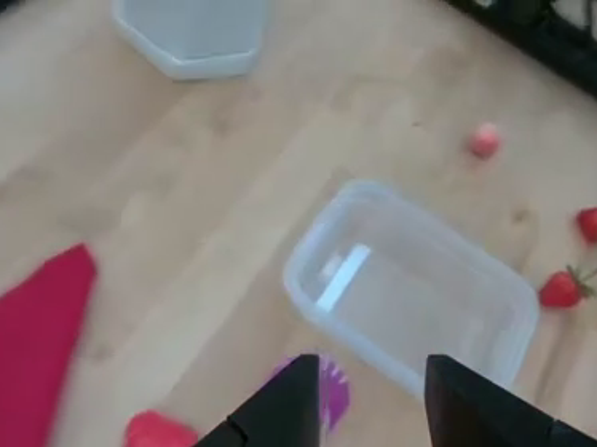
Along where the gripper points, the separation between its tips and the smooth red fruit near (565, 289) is 31cm.
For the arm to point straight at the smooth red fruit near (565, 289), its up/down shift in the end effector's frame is 9cm down.
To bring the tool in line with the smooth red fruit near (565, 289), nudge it right.
